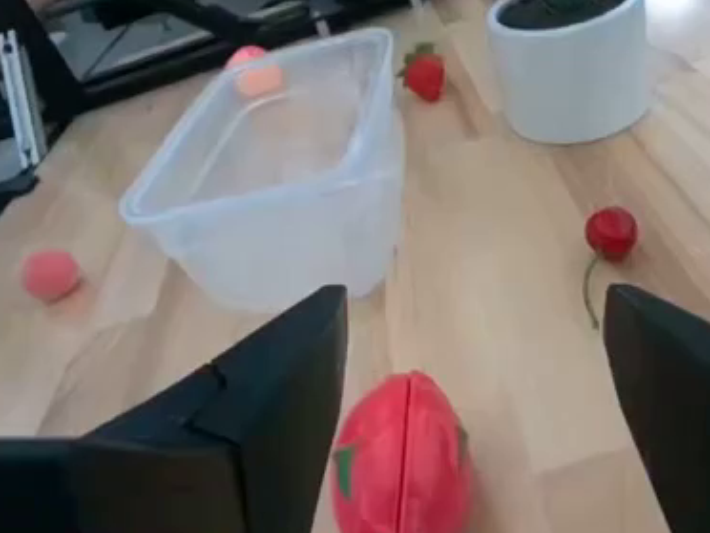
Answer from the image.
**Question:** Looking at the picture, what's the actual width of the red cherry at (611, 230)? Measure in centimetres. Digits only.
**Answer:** 2.2

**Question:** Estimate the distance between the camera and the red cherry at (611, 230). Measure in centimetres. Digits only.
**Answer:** 28.7

